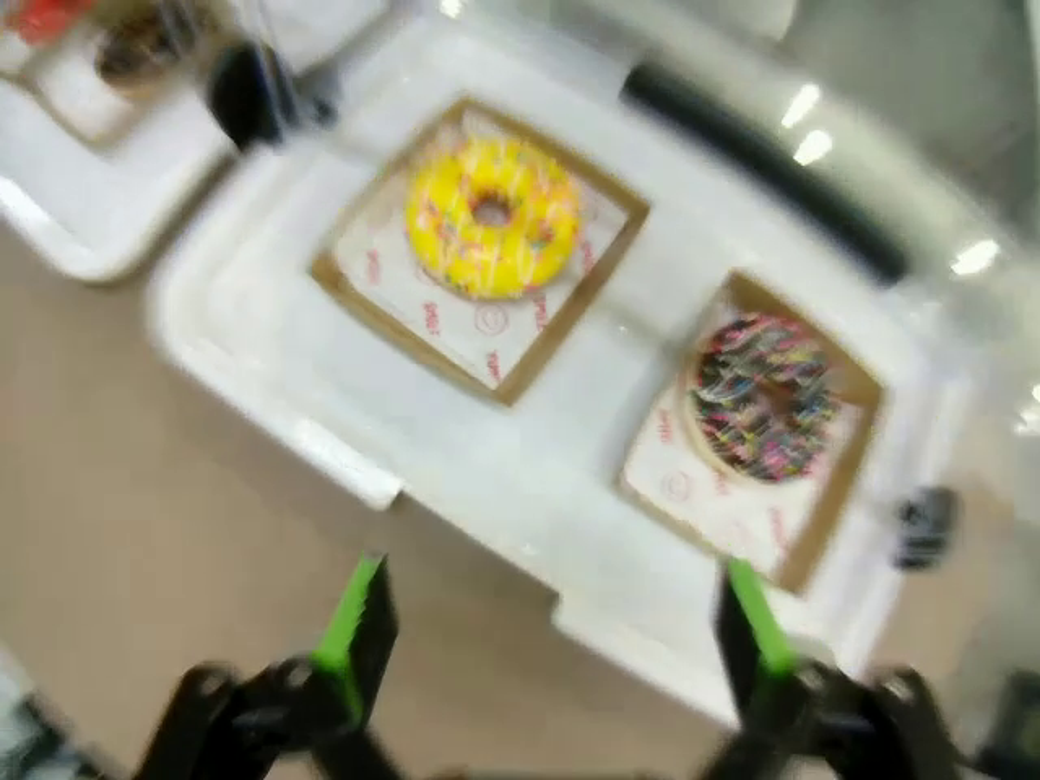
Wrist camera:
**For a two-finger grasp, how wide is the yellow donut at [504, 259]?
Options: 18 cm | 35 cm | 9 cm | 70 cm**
9 cm

